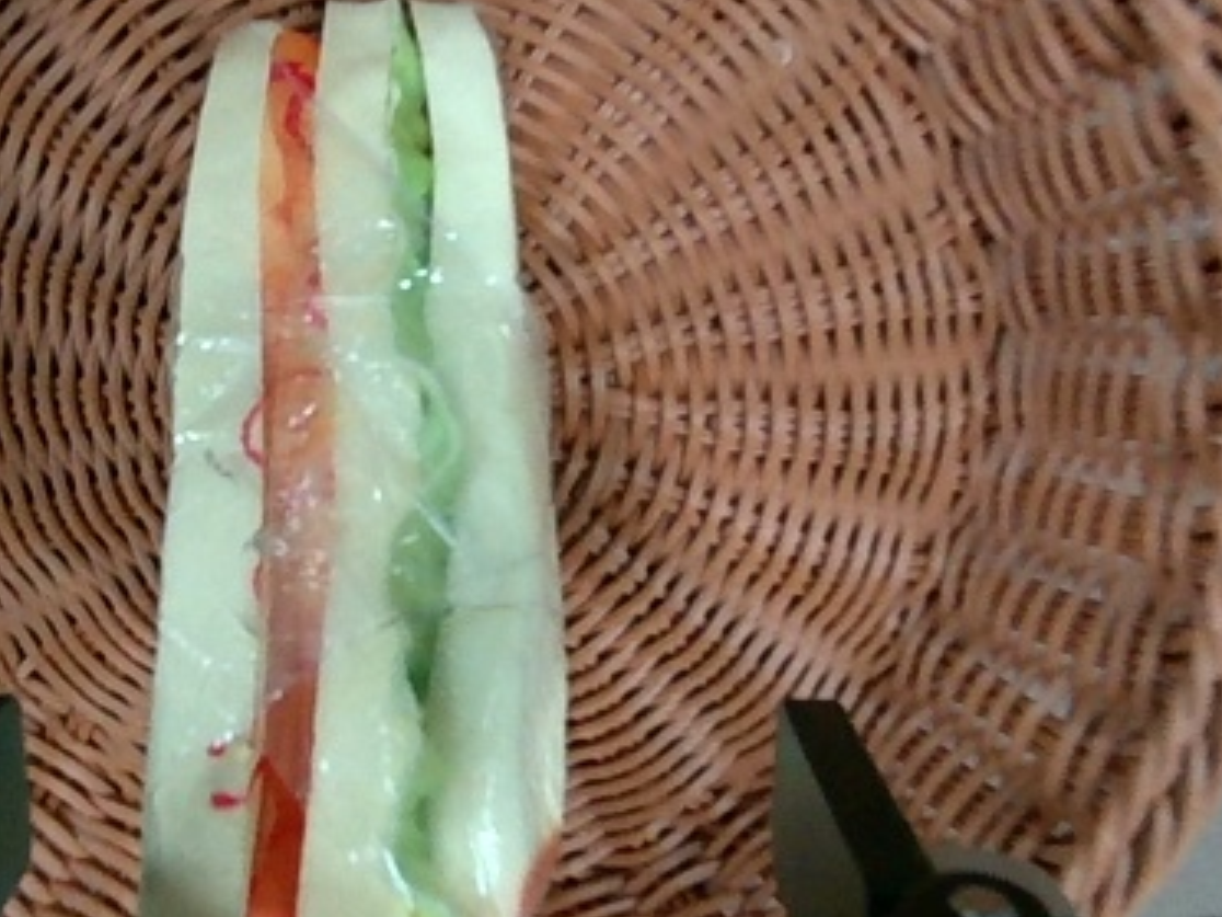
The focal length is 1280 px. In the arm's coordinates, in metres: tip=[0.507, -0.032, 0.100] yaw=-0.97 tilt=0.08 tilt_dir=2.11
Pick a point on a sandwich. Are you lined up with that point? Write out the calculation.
Sandwich: at (349, 557)
Going straight down, the gripper lands at: (410, 717)
Error right in the image ≈ -0.007 m
Error up in the image ≈ 0.022 m
Image right, in the arm's axes = (cos(yaw), sin(yaw)) = (cos(-0.97), sin(-0.97)) = (0.565, -0.825)
Image up, in the arm's axes = (-sin(yaw), cos(yaw)) = (0.825, 0.565)
Move = error right × image right + error up × image up = -0.007 × (0.565, -0.825) + 0.022 × (0.825, 0.565) = (0.014, 0.018) m
Target = tip + move = (0.507, -0.032) + (0.014, 0.018) = (0.521, -0.014) m
Length of the move = √(0.014² + 0.018²) = 0.023 m
Lined up (within 0.02 m)? 0.023 ≥ 0.02, so no
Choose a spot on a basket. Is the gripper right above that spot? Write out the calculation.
Basket: at (924, 330)
Going straight down, the gripper lands at: (410, 717)
Error right in the image ≈ 0.084 m
Error up in the image ≈ 0.036 m
Image right, in the arm's axes = (cos(yaw), sin(yaw)) = (cos(-0.97), sin(-0.97)) = (0.565, -0.825)
Image up, in the arm's axes = (-sin(yaw), cos(yaw)) = (0.825, 0.565)
Move = error right × image right + error up × image up = 0.084 × (0.565, -0.825) + 0.036 × (0.825, 0.565) = (0.077, -0.049) m
Target = tip + move = (0.507, -0.032) + (0.077, -0.049) = (0.584, -0.081) m
Length of the move = √(0.077² + (-0.049)²) = 0.091 m
Lined up (within 0.02 m)? 0.091 ≥ 0.02, so no
